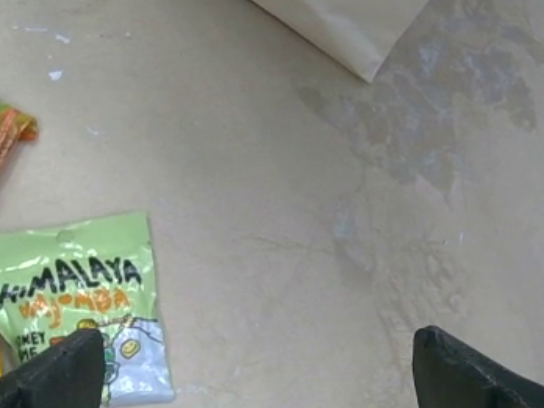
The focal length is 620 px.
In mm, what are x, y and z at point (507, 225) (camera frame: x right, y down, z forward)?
(156, 15, 410)

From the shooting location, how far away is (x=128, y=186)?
1.127 feet

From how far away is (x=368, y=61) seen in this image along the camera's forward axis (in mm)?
384

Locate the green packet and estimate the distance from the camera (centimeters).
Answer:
(72, 302), 30.8 centimeters

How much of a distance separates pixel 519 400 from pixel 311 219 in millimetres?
278

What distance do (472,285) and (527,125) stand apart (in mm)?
123

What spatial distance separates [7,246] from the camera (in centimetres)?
30.8

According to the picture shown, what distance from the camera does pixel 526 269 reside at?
0.406 meters

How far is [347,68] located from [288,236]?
11.5cm

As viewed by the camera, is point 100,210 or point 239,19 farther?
point 239,19

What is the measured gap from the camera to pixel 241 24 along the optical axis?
38.8 centimetres

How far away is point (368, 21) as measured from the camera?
355mm

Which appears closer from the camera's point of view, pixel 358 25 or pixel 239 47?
pixel 358 25

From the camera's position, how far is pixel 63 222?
329 mm

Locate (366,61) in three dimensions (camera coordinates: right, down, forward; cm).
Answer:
(5.7, -8.5, 38.4)

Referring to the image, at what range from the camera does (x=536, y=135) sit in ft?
1.424

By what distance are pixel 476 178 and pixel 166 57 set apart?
21.2 centimetres
